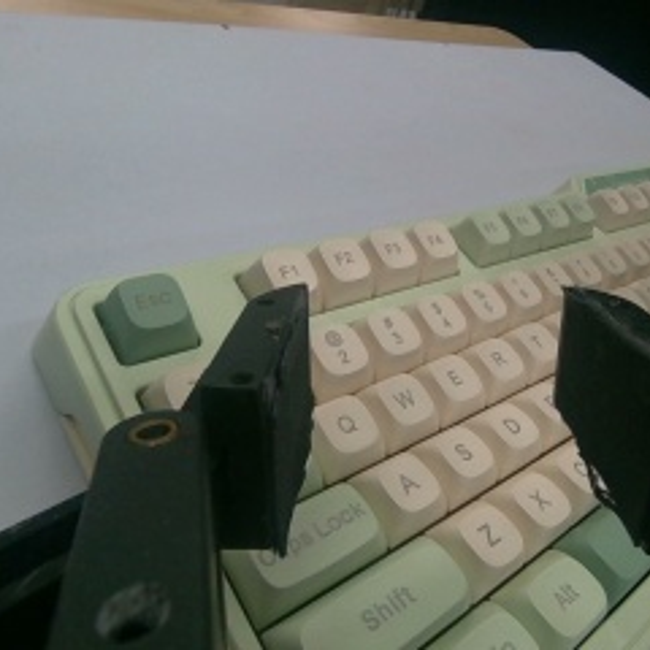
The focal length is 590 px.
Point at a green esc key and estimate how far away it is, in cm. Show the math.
Position in the image: (142, 312)
Edges: (106, 333), (185, 304)
Size in pixels = √((185 - 106)² + (333 - 304)²) = 84 px
Real size ≈ 1.9 cm
Distance from the camera = focal length · real size / size in pixels = 590 · 1.9 / 84 = 13.3 cm
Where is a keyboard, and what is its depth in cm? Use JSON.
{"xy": [461, 548], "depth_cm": 12.5}
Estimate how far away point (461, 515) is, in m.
0.132
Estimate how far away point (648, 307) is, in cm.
22.1
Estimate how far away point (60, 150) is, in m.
0.229
